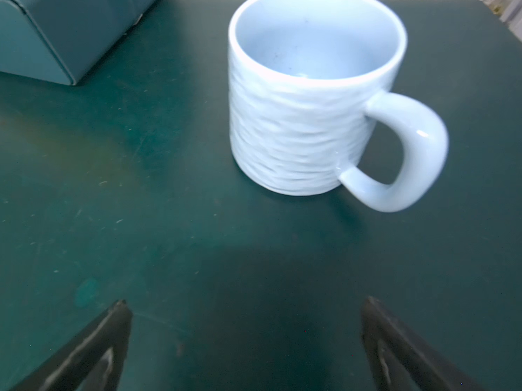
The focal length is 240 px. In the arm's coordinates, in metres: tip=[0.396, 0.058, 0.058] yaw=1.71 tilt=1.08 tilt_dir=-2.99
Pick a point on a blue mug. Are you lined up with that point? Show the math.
Blue mug: at (306, 119)
Where the gripper would land if lowered vertically: (242, 328)
Offset right in the image ~ 0.034 m
Offset up in the image ~ 0.079 m
Image right, in the arm's axes = (cos(yaw), sin(yaw)) = (cos(1.71), sin(1.71)) = (-0.139, 0.990)
Image up, in the arm's axes = (-sin(yaw), cos(yaw)) = (-0.990, -0.139)
Move = offset right * image right + offset up * image up = 0.034 * (-0.139, 0.990) + 0.079 * (-0.990, -0.139) = (-0.083, 0.023) m
Goal = tip + move = (0.396, 0.058) + (-0.083, 0.023) = (0.313, 0.081) m
Distance to move = sqrt((-0.083)**2 + 0.023**2) = 0.086 m
Lined up (within 0.02 m)? 0.086 >= 0.02, so no
